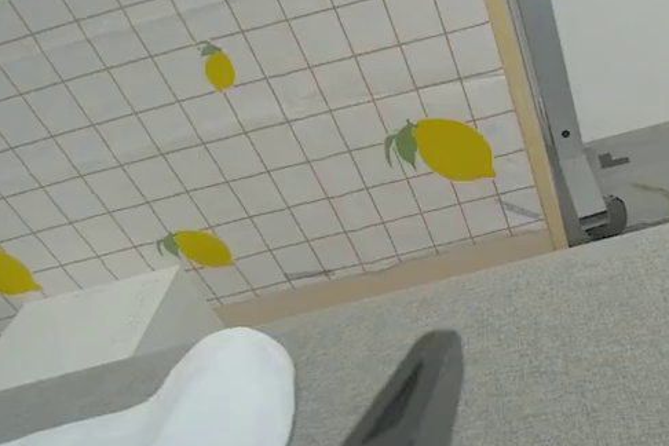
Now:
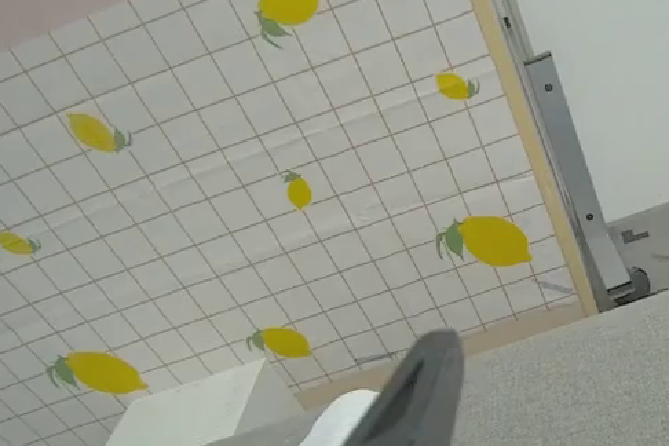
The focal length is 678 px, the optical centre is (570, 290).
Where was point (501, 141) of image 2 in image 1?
[468, 28]
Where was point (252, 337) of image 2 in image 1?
[164, 241]
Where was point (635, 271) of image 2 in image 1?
[611, 200]
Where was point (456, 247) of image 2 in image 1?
[408, 153]
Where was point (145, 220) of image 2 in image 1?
[30, 90]
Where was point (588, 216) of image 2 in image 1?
[563, 133]
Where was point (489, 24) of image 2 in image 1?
out of view
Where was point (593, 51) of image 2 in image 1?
out of view
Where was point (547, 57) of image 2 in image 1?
out of view
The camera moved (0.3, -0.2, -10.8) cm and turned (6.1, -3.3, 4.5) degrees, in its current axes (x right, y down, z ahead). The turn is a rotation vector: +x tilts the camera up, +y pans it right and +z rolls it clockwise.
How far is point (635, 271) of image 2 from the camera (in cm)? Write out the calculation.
Match in image 1: (611, 200)
Lens distortion: small
Corrected for the turn = (611, 200) rotated by (-6.1, 3.3, -4.5) degrees = (645, 268)
Parallax in x = 645 - 635 = 10 px
Pixels from centre = 645 - 570 = 75 px
Depth = (focal length * move right - pixels from centre * move ahead) / parallax = (678 * 0.3 - 75 * (-10.8)) / 10 = (203.4 - (-810)) / 10 = 1013.4 / 10 = 101.3 cm
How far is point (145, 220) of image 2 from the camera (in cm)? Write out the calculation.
Match in image 1: (30, 90)
Lens distortion: too large to triangulate
Estimated depth ~ 84.4 cm
